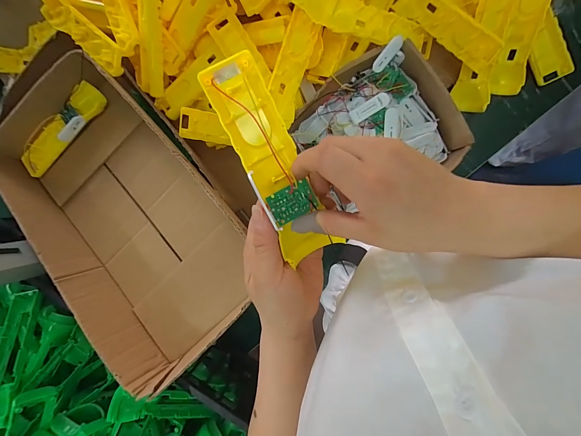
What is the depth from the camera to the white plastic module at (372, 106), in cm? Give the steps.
Opposite edges: (351, 119), (389, 96)
Actual span across the line of sight ≈ 6.5 cm
Apparent span = √((389 - 351)² + (119 - 96)²) = 44 px
Focal length ≈ 300 px
Depth = focal length × actual span / apparent span = 300 × 6.5 / 44 = 44.3 cm
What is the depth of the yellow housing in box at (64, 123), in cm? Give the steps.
Opposite edges: (98, 89), (25, 168)
Actual span across the line of sight ≈ 16.6 cm
Apparent span = √((98 - 25)² + (168 - 89)²) = 108 px
Depth = focal length × actual span / apparent span = 300 × 16.6 / 108 = 46.1 cm
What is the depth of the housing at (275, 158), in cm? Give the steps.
Opposite edges: (220, 62), (315, 251)
Actual span across the line of sight ≈ 16.7 cm
Apparent span = √((315 - 220)² + (251 - 62)²) = 212 px
Depth = focal length × actual span / apparent span = 300 × 16.7 / 212 = 23.6 cm
